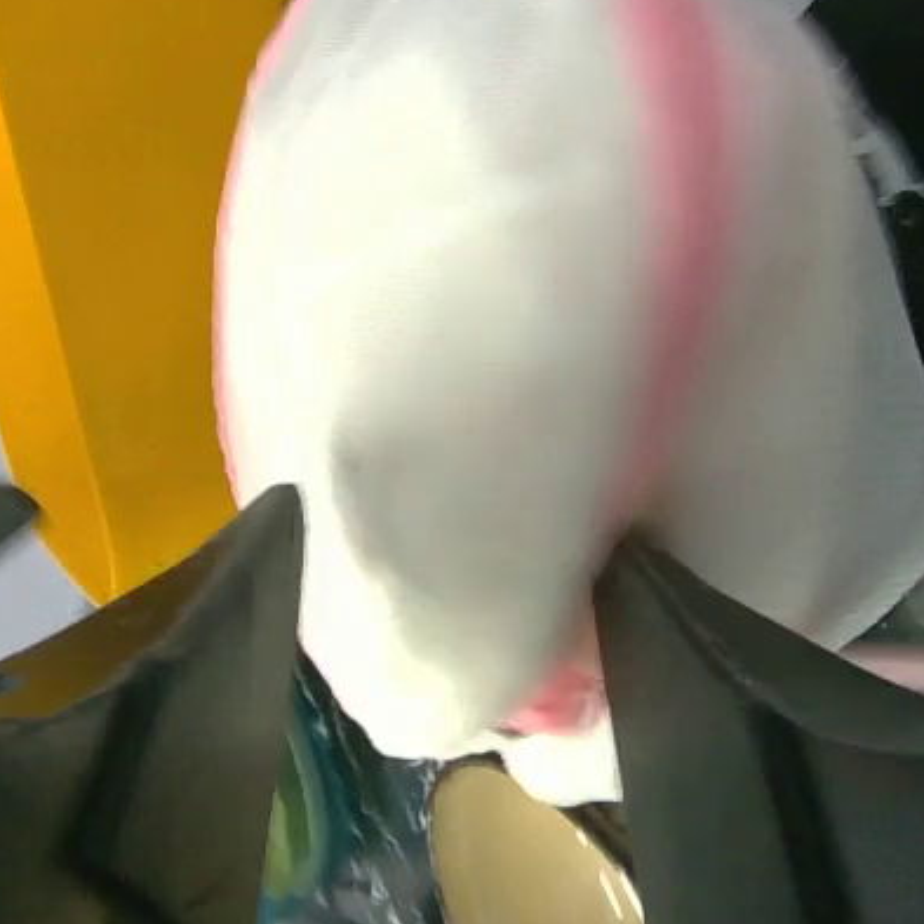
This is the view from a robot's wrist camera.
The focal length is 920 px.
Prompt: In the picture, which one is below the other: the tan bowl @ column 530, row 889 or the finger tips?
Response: the tan bowl @ column 530, row 889

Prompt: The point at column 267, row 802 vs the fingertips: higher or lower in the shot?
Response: lower

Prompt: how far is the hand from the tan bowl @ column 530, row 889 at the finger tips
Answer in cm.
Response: 20.3 cm

